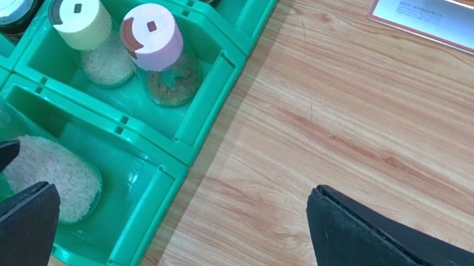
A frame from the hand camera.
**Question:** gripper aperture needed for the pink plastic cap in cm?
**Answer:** 4.5 centimetres

